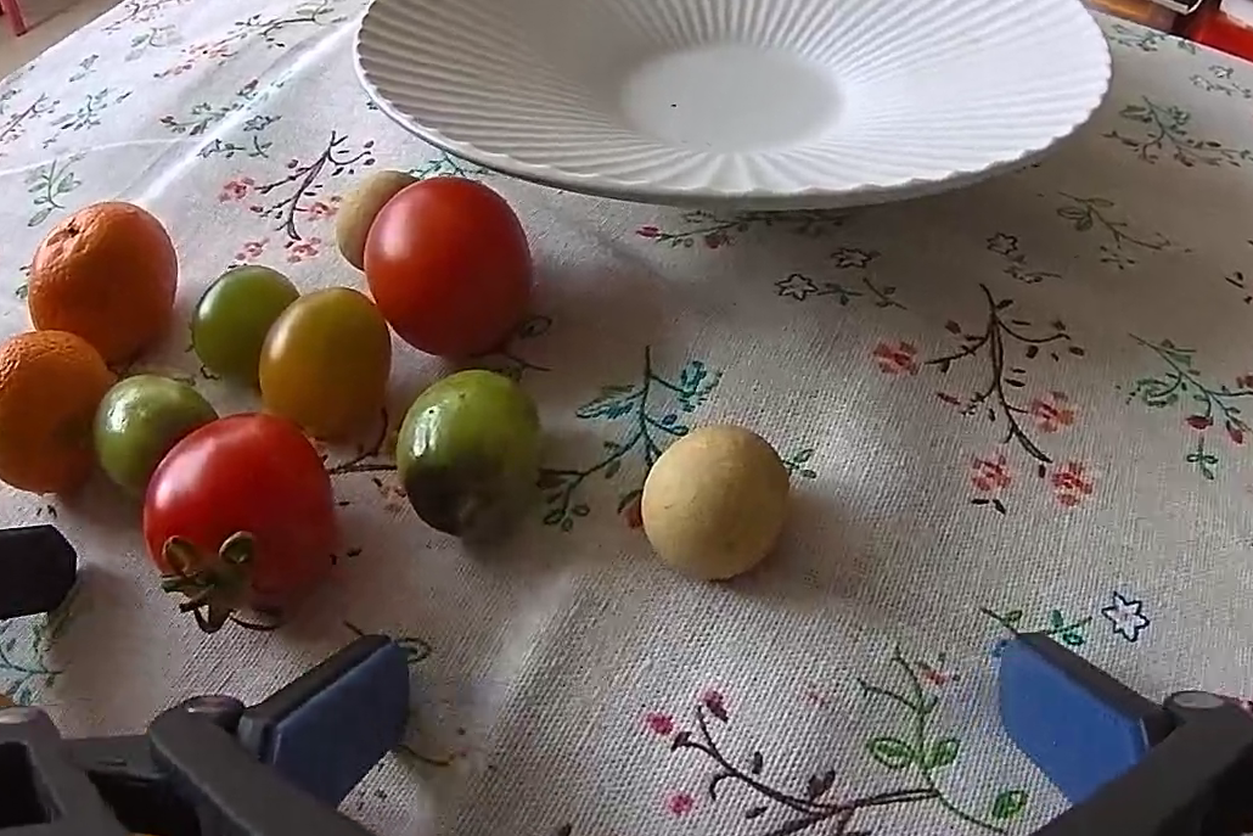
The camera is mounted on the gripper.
Input: How broad is the tan round fruit at 719,486, in centimeters? Number only.
Output: 2.4
Input: Distance, the white ribbed plate at 658,46 to the tan round fruit at 719,486, in centimeters? Number only.
Output: 18.1
Input: Let me know the depth of the orange at 104,265. Answer in centimeters. Number only.
Output: 17.7
